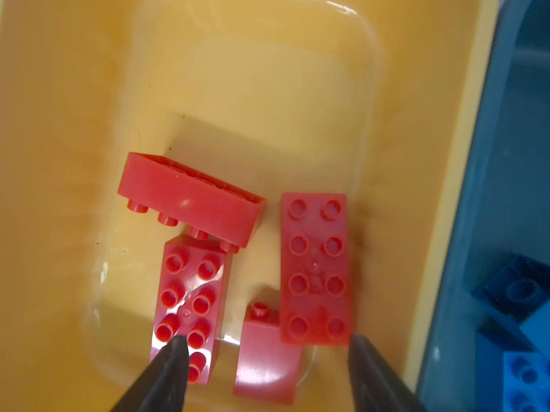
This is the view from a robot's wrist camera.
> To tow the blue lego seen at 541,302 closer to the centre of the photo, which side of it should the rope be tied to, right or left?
left
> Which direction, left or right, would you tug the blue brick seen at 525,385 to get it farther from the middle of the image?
right
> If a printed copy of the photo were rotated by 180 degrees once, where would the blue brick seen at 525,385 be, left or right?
left
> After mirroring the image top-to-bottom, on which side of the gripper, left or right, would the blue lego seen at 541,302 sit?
right
